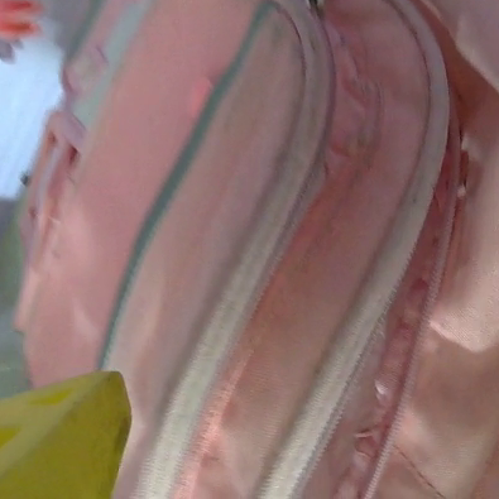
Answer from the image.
whats the distance gripper tips -> the backpack at pixel [287, 210]
Round it. Answer in a sentence.
The distance separating the backpack at pixel [287, 210] from the fingertips is 6 cm.
